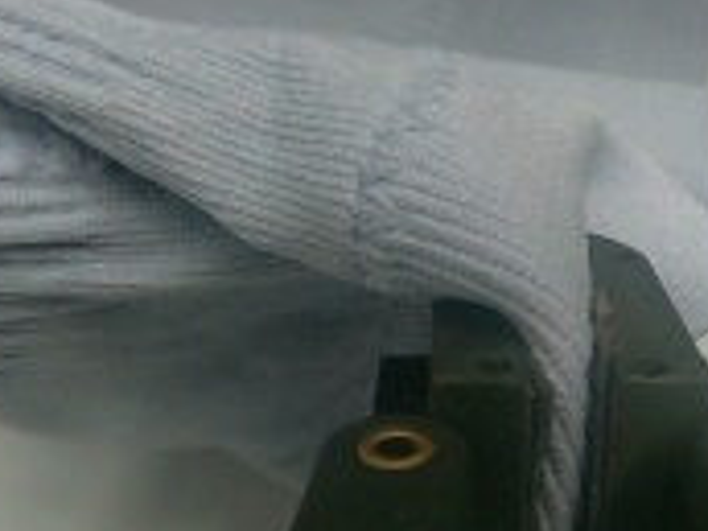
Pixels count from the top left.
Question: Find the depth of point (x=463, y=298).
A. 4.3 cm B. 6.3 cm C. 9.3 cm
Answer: C. 9.3 cm

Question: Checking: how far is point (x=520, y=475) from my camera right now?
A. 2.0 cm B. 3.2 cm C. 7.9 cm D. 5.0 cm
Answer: C. 7.9 cm

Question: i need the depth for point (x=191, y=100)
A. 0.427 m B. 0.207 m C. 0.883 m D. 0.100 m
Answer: D. 0.100 m

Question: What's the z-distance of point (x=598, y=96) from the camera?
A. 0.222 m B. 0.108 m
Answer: A. 0.222 m

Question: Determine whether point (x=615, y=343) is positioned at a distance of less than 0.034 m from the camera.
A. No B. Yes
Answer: A. No

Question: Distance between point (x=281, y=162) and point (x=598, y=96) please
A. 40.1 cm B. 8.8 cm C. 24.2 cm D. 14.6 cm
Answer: D. 14.6 cm

